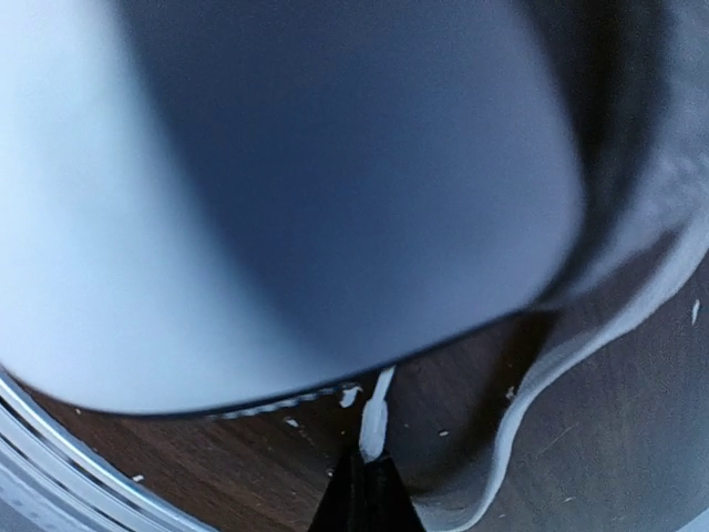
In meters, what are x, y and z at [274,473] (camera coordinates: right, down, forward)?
(-0.025, 0.060, 0.094)

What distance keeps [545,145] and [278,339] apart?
0.065 m

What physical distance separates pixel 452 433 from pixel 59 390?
4.20 inches

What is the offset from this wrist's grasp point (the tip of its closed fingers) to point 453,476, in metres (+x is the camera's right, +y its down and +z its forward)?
(0.027, 0.011, 0.008)

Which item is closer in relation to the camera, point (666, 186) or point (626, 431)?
point (666, 186)

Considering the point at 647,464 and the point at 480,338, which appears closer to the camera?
the point at 480,338

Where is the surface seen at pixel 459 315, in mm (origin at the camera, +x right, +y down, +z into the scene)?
(20, 10, 74)

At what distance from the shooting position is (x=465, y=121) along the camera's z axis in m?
0.062

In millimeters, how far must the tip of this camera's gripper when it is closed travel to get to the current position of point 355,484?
20

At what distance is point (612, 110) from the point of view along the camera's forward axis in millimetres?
64

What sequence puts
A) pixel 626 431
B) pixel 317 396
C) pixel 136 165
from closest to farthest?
1. pixel 136 165
2. pixel 317 396
3. pixel 626 431

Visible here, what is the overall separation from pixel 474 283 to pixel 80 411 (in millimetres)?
112

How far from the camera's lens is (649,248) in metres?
0.071

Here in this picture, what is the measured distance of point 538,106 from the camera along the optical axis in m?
0.063

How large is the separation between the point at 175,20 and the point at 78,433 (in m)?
0.118

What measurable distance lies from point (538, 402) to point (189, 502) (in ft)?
0.384

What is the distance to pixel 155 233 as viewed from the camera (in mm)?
62

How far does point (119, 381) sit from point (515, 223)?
9.5 centimetres

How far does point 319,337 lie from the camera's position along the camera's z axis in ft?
0.235

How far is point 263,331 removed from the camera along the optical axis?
0.070 meters

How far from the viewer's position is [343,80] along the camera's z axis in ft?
0.188

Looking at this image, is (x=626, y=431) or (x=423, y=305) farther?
(x=626, y=431)

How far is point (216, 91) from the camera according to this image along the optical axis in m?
0.055

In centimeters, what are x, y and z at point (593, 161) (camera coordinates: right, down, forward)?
(4.9, -2.2, 6.7)

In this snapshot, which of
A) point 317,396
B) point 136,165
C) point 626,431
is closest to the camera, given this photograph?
point 136,165

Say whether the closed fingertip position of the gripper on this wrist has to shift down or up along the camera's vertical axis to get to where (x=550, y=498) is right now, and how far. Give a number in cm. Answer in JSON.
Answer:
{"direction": "down", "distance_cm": 4.0}

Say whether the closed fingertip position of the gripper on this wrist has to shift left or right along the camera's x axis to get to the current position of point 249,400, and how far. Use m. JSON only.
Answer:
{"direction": "left", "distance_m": 0.026}
